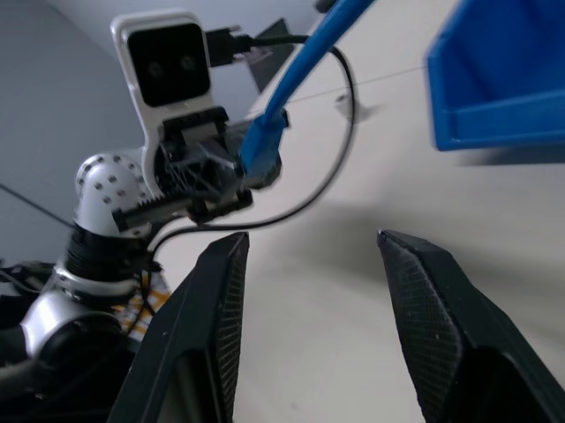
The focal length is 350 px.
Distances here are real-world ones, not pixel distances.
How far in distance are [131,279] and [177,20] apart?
235 mm

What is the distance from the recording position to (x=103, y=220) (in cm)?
28.2

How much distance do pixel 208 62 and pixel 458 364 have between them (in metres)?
0.19

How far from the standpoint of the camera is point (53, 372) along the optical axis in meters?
0.28

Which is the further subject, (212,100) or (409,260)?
(212,100)

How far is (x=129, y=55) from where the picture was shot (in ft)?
0.58

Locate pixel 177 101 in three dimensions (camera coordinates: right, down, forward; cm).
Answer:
(-5.8, -6.3, 19.9)

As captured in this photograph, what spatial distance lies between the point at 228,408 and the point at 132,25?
182 millimetres

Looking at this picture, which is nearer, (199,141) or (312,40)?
(312,40)

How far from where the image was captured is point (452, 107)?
0.744 ft

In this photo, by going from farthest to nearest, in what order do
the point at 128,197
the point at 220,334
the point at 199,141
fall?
the point at 128,197 > the point at 199,141 > the point at 220,334

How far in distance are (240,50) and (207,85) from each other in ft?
0.12

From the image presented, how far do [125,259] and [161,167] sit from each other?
14.2 cm

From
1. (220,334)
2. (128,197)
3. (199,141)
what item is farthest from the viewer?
(128,197)

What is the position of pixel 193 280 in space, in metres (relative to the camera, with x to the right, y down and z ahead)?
(-0.017, 0.014, 0.072)

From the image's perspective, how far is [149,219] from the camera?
190mm

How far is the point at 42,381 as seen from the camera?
281 mm

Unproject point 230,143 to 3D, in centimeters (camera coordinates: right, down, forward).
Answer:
(-2.5, -3.6, 18.5)

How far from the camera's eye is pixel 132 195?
279 mm

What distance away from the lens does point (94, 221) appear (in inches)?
11.11

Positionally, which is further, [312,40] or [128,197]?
[128,197]

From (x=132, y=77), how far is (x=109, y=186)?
4.71 inches

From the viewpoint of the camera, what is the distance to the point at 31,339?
0.964 ft
